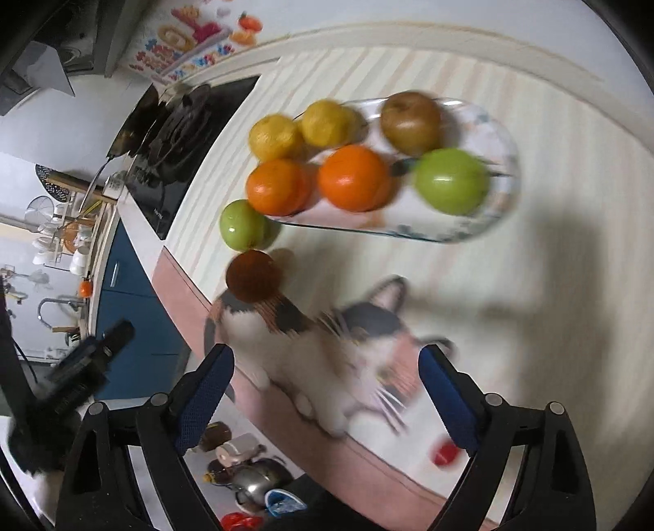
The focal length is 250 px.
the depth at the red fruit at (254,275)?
Looks like 233 millimeters.
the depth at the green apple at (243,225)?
Looks like 252 millimeters.
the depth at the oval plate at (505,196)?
Looks like 152 millimeters.
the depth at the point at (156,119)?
Looks like 574 millimeters.
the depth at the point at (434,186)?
Looks like 159 millimeters.
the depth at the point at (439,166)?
Looks like 153 millimeters.
